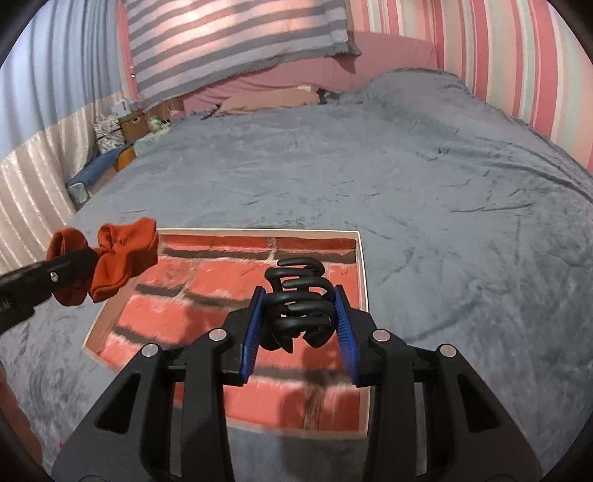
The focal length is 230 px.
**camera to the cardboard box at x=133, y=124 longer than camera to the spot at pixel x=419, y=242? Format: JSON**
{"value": true}

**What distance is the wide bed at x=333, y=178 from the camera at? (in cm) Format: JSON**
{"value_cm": 47.2}

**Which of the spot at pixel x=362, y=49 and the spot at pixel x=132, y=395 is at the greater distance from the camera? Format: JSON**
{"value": "spot at pixel x=362, y=49"}

